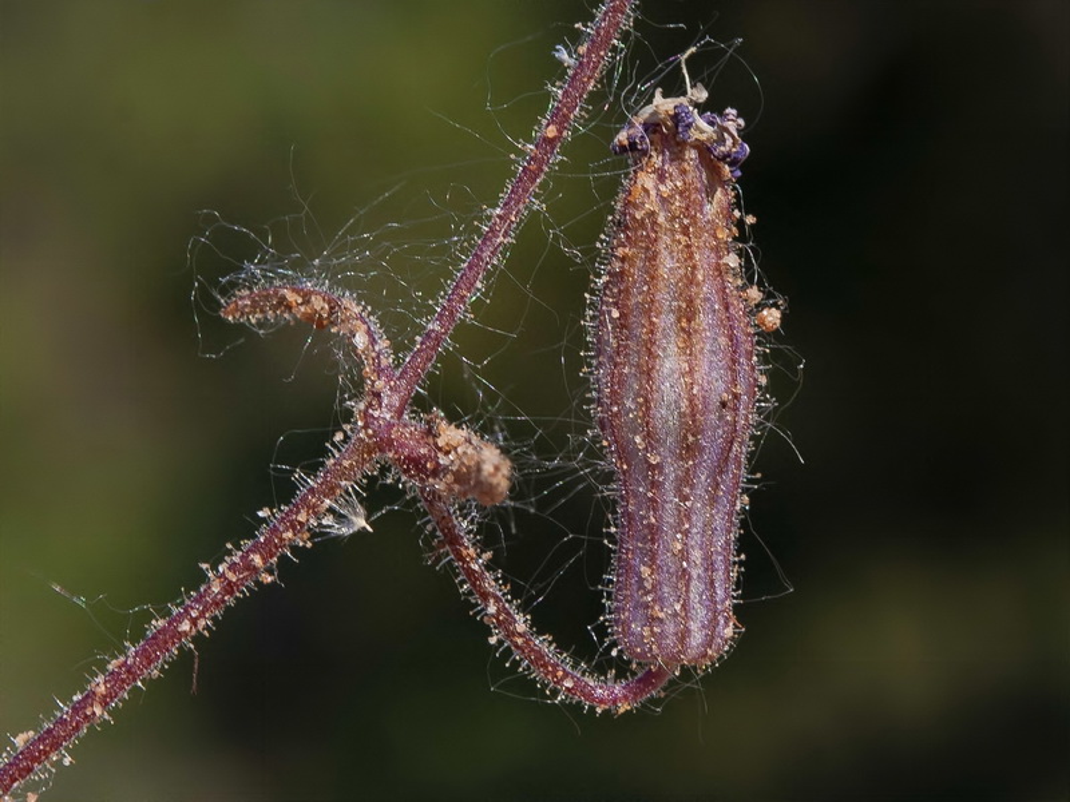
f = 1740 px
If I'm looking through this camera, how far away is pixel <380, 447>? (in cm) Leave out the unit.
3.9
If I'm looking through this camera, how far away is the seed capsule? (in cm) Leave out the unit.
4.0
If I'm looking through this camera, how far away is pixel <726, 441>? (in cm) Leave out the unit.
4.0
